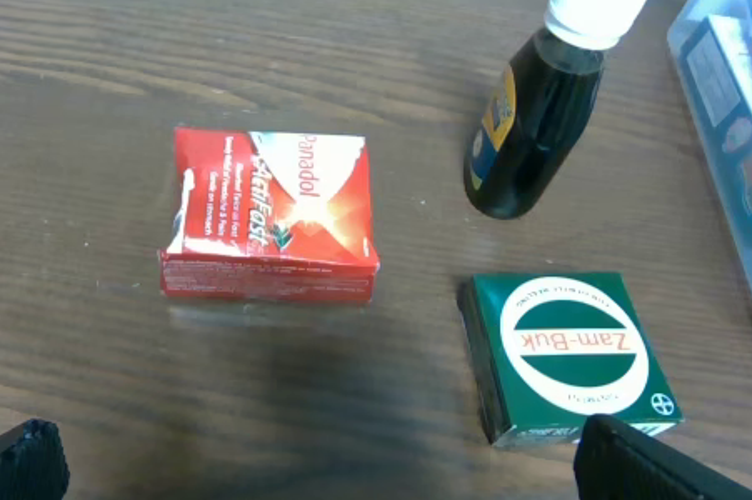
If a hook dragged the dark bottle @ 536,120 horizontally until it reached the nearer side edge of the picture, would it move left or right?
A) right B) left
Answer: A
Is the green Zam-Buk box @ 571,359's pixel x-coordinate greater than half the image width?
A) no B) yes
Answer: B
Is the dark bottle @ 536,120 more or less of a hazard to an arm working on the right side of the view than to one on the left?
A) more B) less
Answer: A
